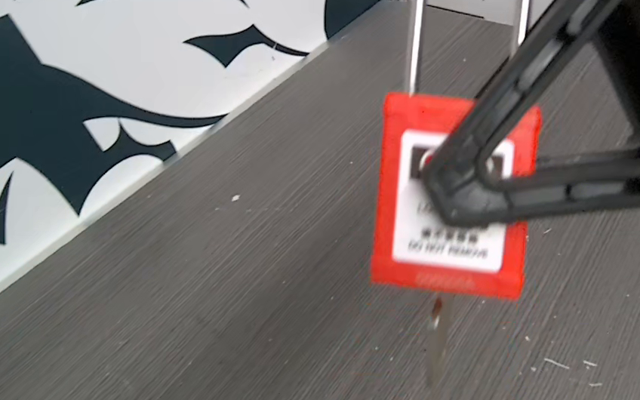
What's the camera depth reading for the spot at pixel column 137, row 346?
Close to 43.8 centimeters.
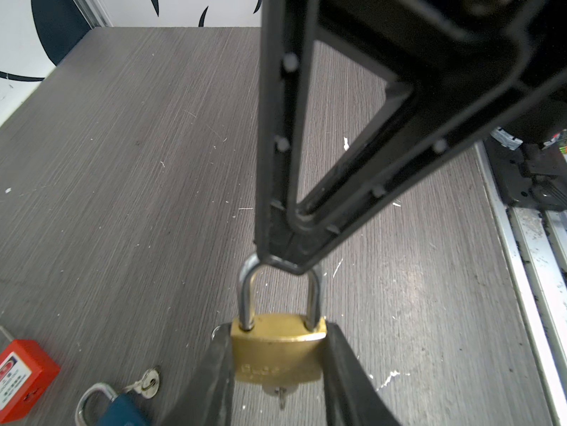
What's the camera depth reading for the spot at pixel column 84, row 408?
Close to 19.9 centimeters.
